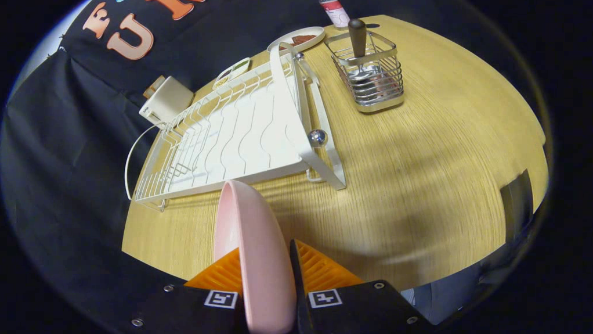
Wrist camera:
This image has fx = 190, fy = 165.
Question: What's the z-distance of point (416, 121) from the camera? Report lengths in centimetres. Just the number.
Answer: 20.6

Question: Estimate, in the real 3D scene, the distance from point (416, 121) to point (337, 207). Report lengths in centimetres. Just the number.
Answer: 16.4

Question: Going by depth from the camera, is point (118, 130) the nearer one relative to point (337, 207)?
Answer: no

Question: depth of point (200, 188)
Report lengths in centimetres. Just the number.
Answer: 24.3

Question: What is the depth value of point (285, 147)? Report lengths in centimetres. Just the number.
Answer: 28.3

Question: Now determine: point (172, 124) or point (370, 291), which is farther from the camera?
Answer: point (172, 124)

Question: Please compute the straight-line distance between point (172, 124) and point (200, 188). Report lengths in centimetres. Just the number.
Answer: 29.9

